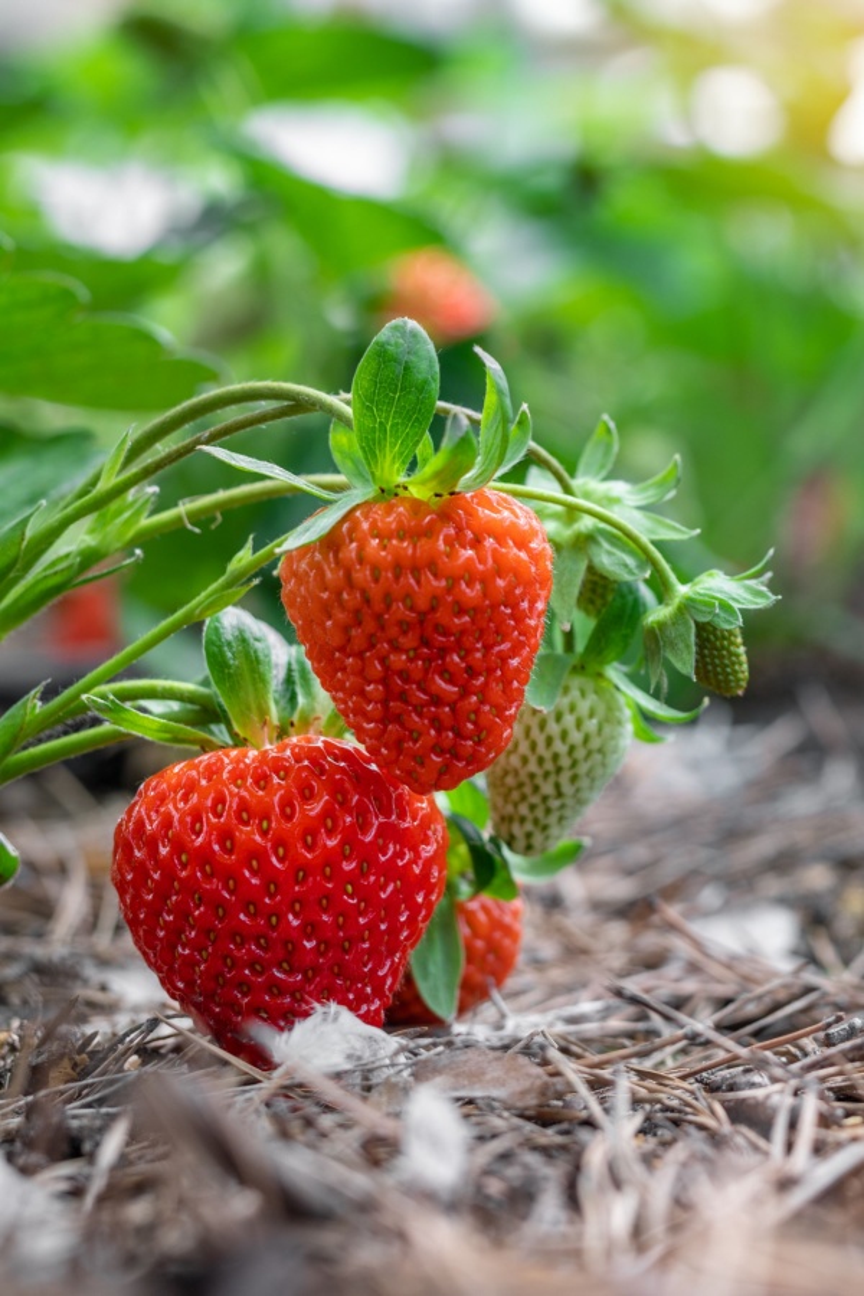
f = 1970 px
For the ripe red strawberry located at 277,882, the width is 3.7cm.
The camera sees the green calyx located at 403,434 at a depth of 21.5cm.
